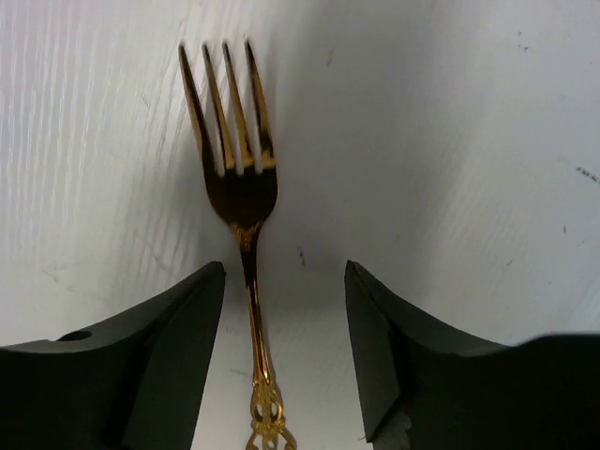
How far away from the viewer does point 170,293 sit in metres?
0.106

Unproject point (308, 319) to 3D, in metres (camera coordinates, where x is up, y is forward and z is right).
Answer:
(-0.039, 0.162, 0.004)

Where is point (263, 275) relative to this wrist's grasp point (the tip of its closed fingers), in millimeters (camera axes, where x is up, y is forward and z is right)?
(-2, 4, -9)

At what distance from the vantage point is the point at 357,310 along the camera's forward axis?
0.410 ft

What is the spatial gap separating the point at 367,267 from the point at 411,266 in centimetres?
1.9

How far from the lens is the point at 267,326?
0.162 metres

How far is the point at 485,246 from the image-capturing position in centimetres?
15.7

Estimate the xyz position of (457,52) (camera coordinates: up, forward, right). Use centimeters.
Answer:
(6.3, 13.0, 5.6)

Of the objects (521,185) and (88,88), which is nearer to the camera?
(88,88)

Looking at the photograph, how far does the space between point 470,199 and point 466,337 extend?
8.6 centimetres

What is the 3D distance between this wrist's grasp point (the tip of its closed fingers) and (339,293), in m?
0.028

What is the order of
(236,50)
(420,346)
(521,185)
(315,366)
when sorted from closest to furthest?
(420,346) → (236,50) → (521,185) → (315,366)

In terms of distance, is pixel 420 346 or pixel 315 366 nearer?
pixel 420 346

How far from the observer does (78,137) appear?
0.422 feet

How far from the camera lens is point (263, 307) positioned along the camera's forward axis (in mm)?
158

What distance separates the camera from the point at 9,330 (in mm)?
152

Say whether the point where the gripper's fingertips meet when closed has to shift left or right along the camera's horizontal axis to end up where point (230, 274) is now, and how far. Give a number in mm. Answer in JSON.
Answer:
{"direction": "left", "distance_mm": 23}

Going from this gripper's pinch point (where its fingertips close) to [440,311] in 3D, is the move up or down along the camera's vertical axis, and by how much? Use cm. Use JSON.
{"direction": "down", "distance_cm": 2.0}

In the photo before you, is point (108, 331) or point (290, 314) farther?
point (290, 314)

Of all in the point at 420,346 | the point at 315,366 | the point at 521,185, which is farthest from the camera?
the point at 315,366

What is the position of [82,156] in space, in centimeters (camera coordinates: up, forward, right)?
(2.7, 13.1, -7.9)

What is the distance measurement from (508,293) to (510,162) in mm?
61

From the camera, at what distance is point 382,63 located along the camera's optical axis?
0.129m

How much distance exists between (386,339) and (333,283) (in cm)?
7.3

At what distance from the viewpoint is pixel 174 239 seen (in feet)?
0.475

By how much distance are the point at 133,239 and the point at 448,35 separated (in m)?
0.139

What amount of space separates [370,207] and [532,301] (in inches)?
3.66
